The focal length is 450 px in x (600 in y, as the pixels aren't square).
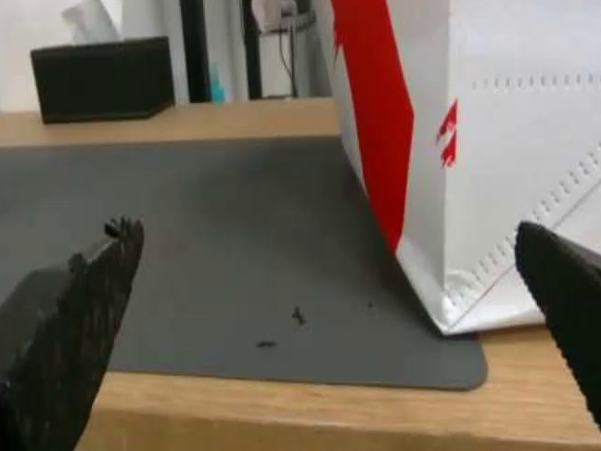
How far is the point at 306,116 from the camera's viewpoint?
28.61 inches

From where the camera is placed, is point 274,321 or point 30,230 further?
point 30,230

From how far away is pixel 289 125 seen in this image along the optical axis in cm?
67.8

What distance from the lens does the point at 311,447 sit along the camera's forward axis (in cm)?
21.3

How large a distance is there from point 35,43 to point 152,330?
0.82 m

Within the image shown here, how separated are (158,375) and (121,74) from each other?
59.9 cm

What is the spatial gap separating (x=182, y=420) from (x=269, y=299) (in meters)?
0.10

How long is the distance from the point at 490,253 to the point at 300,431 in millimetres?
116

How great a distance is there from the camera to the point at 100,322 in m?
0.10

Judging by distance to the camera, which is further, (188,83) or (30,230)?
(188,83)

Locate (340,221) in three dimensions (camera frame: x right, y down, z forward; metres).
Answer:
(0.034, -0.003, 0.393)

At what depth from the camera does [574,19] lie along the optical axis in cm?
20.4

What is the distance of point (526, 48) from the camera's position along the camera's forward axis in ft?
0.68

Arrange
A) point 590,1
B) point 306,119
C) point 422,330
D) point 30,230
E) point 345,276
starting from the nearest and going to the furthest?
1. point 590,1
2. point 422,330
3. point 345,276
4. point 30,230
5. point 306,119

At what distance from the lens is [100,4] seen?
76.3 cm

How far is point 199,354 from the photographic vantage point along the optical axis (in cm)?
25.9

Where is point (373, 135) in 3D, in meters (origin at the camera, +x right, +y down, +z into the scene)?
(0.041, -0.038, 0.257)

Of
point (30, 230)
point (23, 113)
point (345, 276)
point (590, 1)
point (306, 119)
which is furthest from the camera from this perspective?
point (23, 113)

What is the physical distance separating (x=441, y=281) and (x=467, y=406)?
49mm

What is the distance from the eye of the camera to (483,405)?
0.691 ft

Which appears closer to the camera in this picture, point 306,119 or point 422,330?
point 422,330

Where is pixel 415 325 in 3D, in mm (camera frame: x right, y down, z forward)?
(66, 43, 261)

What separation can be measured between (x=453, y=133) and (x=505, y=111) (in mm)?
25
